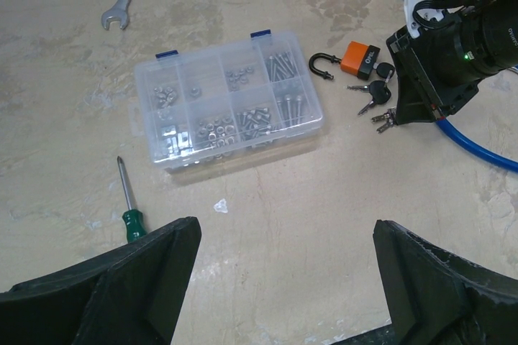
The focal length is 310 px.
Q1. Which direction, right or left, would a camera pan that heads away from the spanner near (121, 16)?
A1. Right.

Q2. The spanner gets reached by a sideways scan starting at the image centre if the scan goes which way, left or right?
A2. Left.

